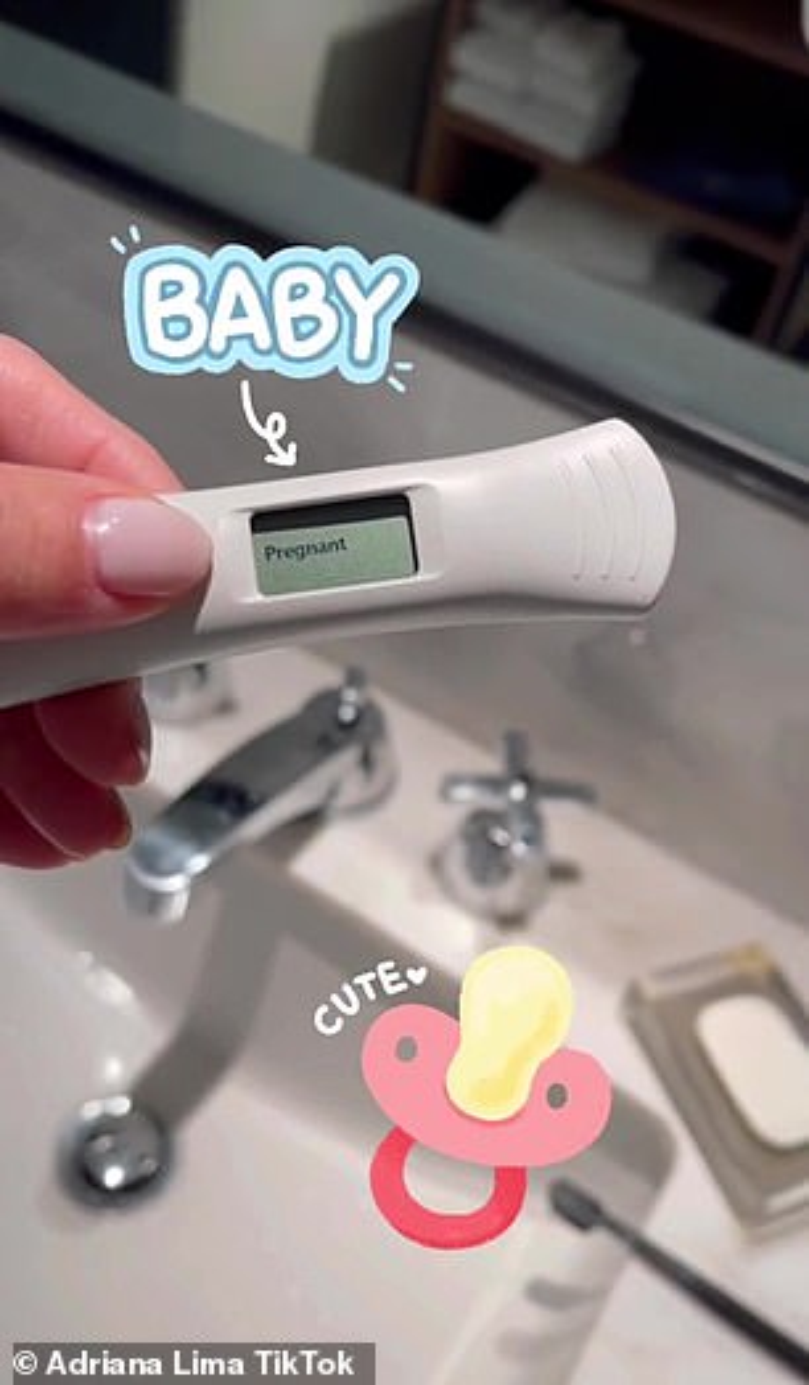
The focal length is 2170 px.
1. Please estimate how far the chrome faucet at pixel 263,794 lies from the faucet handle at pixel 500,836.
10.4 cm
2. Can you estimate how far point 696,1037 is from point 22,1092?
27.8 cm
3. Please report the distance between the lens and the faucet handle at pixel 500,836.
91.4 cm
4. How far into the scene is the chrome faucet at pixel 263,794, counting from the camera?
88.4 cm
